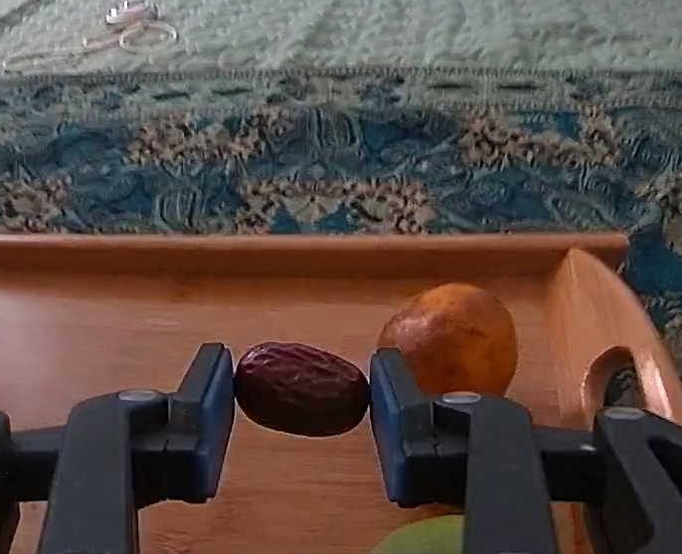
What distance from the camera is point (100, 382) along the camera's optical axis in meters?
0.299

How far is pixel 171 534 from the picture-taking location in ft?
0.774

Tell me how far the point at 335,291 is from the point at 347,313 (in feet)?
0.053

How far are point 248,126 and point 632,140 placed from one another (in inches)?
10.11

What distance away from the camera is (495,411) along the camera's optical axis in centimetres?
9.9

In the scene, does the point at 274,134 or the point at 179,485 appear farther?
the point at 274,134

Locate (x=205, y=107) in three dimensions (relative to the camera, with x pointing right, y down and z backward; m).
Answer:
(-0.102, -0.126, -0.542)

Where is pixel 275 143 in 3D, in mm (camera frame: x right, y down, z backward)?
(-42, -87, -480)

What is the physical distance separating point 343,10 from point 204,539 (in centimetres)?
63.6

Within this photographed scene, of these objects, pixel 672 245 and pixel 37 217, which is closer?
pixel 672 245

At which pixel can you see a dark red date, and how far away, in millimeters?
(301,390), 131 millimeters

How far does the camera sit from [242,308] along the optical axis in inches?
13.08

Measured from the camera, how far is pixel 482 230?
38.4 centimetres

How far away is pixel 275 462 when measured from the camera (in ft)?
0.852

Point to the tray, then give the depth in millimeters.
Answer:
(271, 251), 344 millimeters

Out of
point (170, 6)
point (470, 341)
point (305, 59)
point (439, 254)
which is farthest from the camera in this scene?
point (170, 6)

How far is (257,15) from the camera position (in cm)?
76.6

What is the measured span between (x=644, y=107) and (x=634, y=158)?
7.2 centimetres

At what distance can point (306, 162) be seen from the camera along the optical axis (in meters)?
0.460
